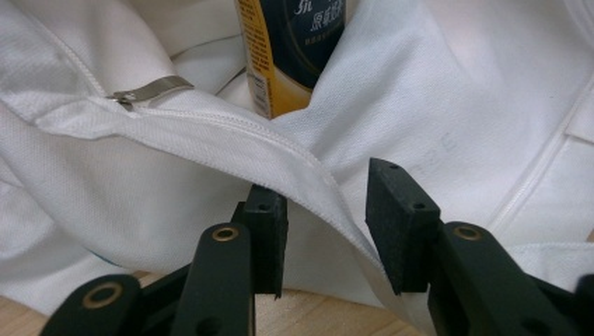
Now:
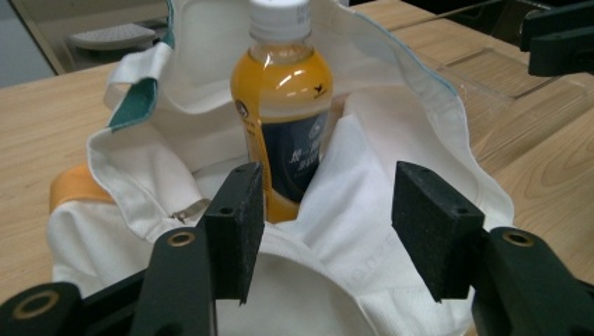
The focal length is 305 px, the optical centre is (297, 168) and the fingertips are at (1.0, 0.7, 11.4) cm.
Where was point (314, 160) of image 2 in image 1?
[337, 16]
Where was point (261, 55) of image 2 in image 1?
out of view
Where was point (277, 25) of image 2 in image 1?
out of view
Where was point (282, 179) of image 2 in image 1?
[287, 50]
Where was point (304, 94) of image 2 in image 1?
out of view
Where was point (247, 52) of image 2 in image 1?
out of view
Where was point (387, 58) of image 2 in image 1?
out of view
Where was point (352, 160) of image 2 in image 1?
[396, 19]
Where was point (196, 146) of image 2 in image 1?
[178, 20]
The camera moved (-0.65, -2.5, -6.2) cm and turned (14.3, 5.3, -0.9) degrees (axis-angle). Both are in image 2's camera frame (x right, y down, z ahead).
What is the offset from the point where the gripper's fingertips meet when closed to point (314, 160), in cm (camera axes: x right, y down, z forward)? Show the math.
In image 1: (337, 16)
Lens distortion: small
With the camera's turn undone = (337, 16) rotated by (-14.3, -5.3, 0.9) degrees = (308, 103)
Shift in y = 103 − 160 = -57 px
Pixels from centre = 103 − 168 = -65 px
Depth = (focal length × move down − pixels from centre × move ahead) / shift = (305 × (-2.5) − (-65) × (-6.2)) / (-57) = (-762.5 − 403) / (-57) = -1165.5 / (-57) = 20.4 cm
Right of the camera = (x − centre x) × depth / focal length = (314 − 297) × 20.4 / 305 = 1.1 cm
Down from the camera = (y − centre y) × depth / focal length = (160 − 168) × 20.4 / 305 = -0.5 cm
Offset = (right, down, depth) − fingertips = (1.1, -0.5, 20.4) − (1.0, 0.7, 11.4) = (0.1, -1.2, 9.0) cm
Between the fingers? no
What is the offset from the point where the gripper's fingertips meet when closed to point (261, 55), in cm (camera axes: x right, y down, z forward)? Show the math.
In image 1: out of view, so can't triangulate
Depth ≈ 15.8 cm
Right of the camera = (x − centre x) × depth / focal length = (261 − 297) × 15.8 / 305 = -1.9 cm
Down from the camera = (y − centre y) × depth / focal length = (55 − 168) × 15.8 / 305 = -5.9 cm
Offset = (right, down, depth) − fingertips = (-1.9, -5.9, 15.8) − (1.0, 0.7, 11.4) = (-2.9, -6.6, 4.4) cm
Between the fingers? no
